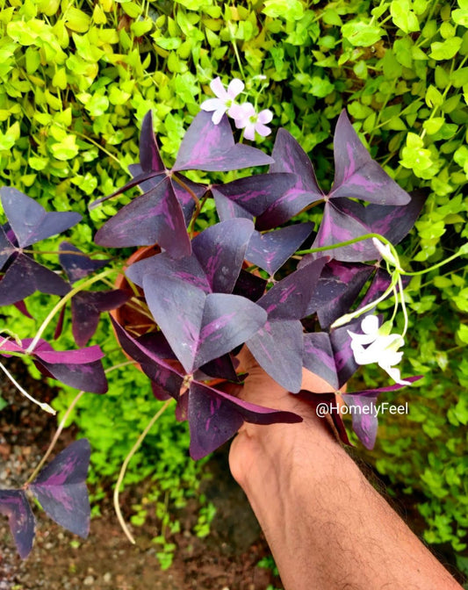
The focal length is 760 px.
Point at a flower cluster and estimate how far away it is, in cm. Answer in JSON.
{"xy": [237, 109], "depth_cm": 48.5}
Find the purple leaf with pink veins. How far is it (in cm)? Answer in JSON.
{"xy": [285, 326], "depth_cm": 44.4}
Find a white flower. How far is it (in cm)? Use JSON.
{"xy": [378, 348], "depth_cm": 41.2}
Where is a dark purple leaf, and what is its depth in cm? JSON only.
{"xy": [200, 319], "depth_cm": 42.3}
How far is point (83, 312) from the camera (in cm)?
53.5
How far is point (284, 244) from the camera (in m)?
0.469
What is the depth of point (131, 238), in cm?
44.1
